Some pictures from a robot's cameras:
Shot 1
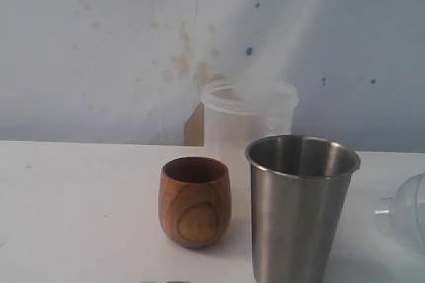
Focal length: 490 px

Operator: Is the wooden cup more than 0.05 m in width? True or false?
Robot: True
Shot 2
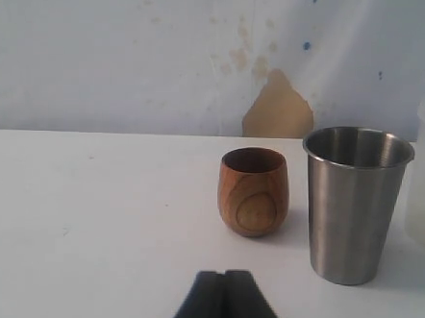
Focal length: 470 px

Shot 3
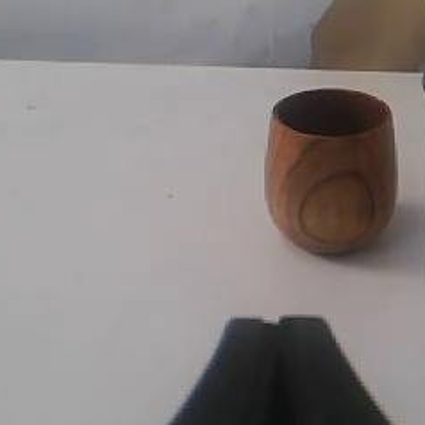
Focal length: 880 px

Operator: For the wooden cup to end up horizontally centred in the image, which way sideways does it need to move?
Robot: Left
